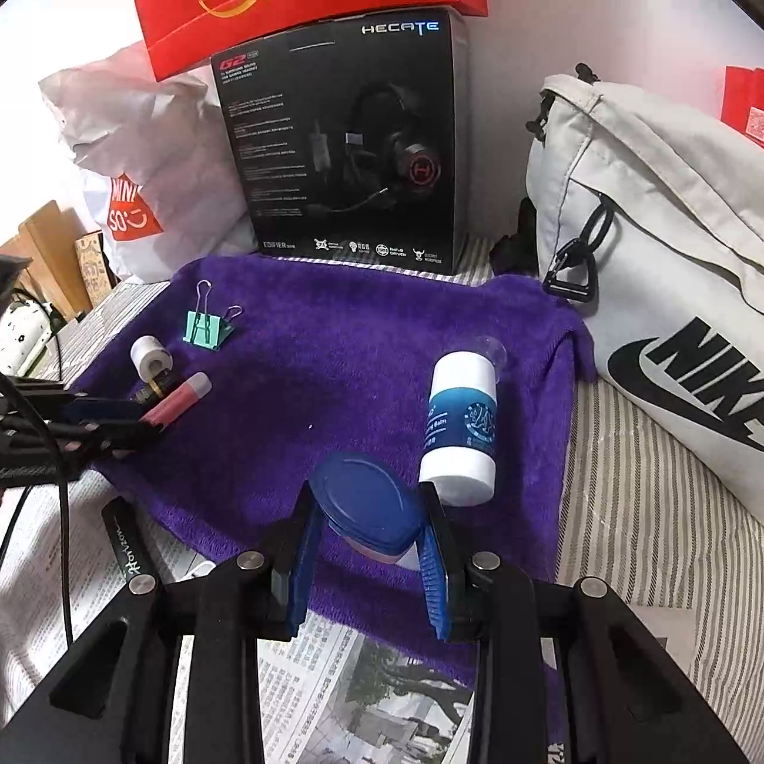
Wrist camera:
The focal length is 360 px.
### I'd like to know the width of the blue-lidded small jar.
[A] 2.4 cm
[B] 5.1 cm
[A]

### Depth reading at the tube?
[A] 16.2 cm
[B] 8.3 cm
[A]

